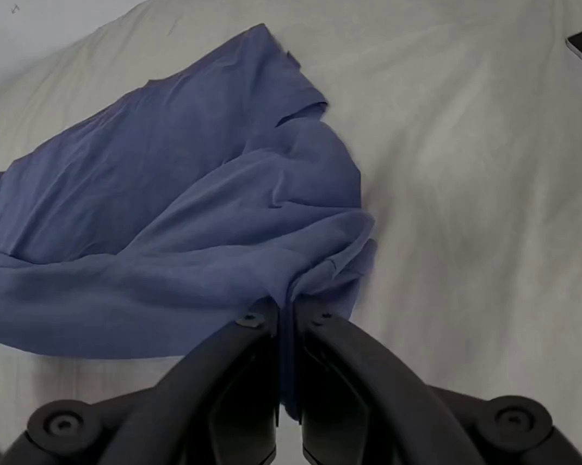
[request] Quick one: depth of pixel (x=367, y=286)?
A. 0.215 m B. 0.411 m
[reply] A.
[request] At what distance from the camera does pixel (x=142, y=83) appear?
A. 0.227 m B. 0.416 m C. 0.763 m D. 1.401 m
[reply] B.
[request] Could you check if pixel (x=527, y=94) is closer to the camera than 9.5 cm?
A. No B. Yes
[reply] A.
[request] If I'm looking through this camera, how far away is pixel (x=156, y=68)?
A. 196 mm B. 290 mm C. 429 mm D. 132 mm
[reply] C.
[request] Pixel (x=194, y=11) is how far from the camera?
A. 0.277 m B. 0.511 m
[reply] B.
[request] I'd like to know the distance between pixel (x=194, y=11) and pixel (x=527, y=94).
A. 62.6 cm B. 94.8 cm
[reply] A.
